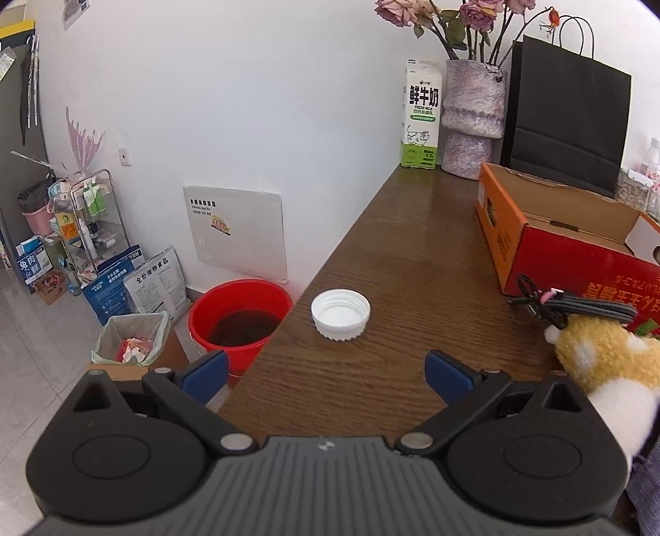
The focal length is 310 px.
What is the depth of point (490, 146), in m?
0.516
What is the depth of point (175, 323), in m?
1.273
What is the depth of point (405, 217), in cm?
38.7
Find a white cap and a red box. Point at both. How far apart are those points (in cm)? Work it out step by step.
White cap: at (340, 311), depth ≈ 21.6 cm
Red box: at (571, 239), depth ≈ 19.7 cm
Offset in the image plane ≈ 20.3 cm
Depth offset = 21.6 − 19.7 = 1.9 cm
Total distance = √(offset in the image plane² + depth offset²) = √(20.3² + 1.9²) = 20.4 cm
